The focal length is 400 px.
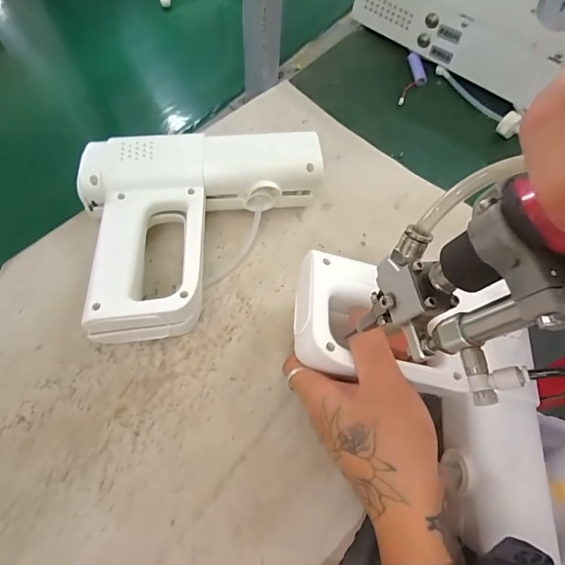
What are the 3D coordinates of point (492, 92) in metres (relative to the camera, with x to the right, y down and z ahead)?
(0.258, -0.233, 0.490)

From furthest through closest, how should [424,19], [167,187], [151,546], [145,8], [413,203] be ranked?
[145,8]
[424,19]
[413,203]
[167,187]
[151,546]

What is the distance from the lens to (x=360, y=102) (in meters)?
0.48

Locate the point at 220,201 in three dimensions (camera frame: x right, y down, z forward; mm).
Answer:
(-58, -76, 370)

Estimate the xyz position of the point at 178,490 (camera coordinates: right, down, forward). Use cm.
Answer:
(-7.7, 15.4, 29.5)

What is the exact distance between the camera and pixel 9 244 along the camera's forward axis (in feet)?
2.67

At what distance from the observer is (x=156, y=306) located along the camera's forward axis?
0.958 ft

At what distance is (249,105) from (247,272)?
207mm

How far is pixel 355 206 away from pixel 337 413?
229 mm

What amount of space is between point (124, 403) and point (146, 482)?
0.06m

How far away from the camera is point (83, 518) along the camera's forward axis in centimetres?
28.1

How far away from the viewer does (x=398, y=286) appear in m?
0.20

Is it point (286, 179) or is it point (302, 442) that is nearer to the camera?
point (302, 442)

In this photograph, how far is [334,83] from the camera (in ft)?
1.62

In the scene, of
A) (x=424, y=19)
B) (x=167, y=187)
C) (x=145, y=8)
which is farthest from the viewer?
(x=145, y=8)

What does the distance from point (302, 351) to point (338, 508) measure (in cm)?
11.7

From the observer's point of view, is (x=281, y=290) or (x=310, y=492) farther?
(x=281, y=290)

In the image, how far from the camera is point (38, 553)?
27.1 centimetres

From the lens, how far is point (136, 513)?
0.940 ft

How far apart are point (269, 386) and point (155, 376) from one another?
9.5cm

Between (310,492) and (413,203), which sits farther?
(413,203)

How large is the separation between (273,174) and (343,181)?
102mm

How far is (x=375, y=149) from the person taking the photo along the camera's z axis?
0.45 meters
